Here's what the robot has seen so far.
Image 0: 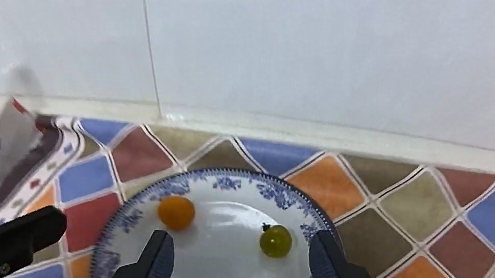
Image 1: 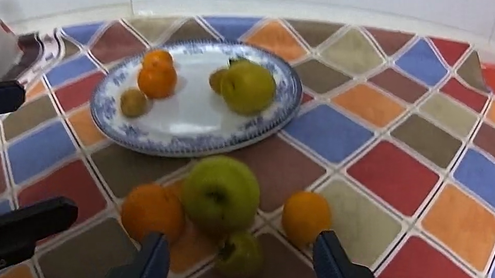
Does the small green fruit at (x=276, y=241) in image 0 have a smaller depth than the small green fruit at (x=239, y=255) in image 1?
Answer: No
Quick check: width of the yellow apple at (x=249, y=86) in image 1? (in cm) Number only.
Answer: 5.0
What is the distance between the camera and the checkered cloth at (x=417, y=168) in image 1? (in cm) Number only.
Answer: 25.7
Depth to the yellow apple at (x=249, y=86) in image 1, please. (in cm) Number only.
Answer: 27.7
